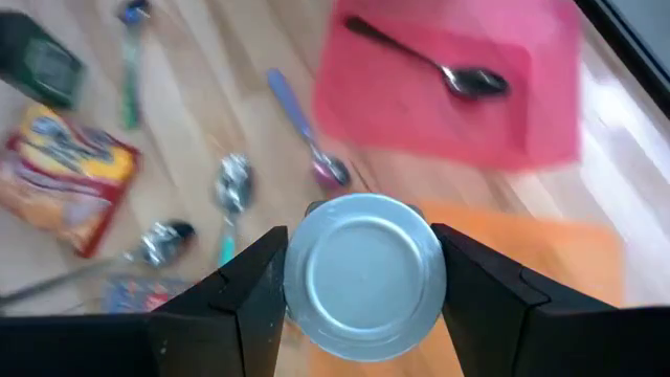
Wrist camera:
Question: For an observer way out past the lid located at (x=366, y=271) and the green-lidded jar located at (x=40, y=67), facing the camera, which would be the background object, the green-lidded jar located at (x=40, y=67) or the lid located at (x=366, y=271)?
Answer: The lid

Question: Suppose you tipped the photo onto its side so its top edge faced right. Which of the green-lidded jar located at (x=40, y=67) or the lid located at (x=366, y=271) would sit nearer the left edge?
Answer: The lid

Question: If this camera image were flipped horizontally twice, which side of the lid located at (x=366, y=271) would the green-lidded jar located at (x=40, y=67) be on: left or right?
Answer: Left

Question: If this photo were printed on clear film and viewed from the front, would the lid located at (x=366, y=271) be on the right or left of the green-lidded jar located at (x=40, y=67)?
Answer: Right

